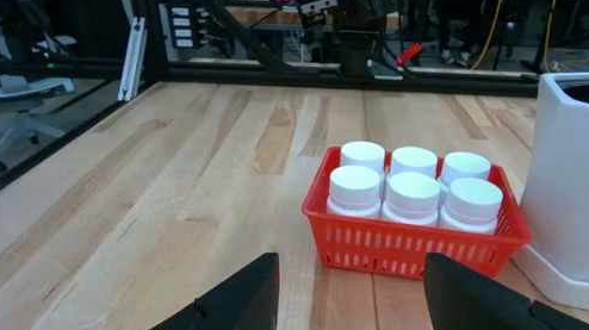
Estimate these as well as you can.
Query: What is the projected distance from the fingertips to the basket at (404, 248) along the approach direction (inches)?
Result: ~5.8 inches.
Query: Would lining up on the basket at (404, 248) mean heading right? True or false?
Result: True.
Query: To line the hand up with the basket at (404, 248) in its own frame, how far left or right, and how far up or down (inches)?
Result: Right by 1.7 inches; down by 2.5 inches.
